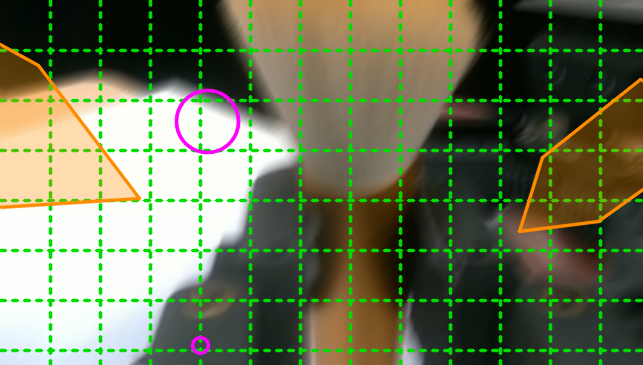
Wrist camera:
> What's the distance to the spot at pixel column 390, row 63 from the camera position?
roughly 7.6 cm
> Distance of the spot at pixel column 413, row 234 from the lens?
roughly 9.4 cm
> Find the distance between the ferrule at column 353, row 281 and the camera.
roughly 9.3 cm
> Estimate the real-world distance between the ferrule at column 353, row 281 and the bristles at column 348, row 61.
roughly 3.7 cm
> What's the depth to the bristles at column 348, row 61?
roughly 7.5 cm
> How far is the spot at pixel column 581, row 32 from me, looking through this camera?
roughly 19.9 cm
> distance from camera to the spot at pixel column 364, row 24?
roughly 7.3 cm
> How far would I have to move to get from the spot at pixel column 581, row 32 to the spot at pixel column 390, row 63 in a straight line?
roughly 15.3 cm
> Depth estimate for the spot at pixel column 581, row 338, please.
roughly 6.4 cm
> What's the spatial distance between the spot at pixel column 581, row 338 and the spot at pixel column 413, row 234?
roughly 3.4 cm
